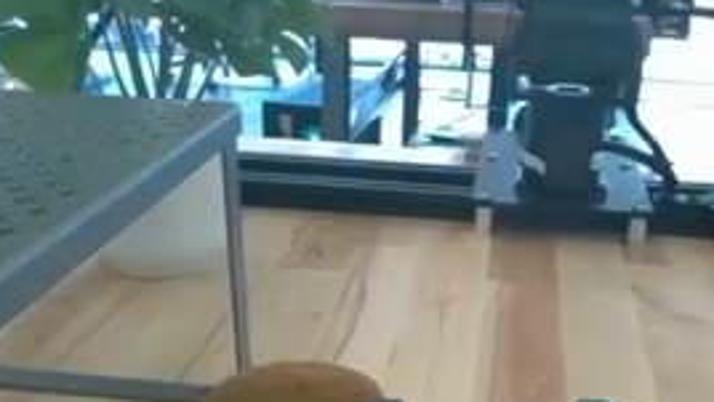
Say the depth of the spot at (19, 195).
0.249 m
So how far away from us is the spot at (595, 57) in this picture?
0.563 m
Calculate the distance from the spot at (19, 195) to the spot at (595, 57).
0.412 m
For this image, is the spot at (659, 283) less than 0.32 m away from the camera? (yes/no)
no
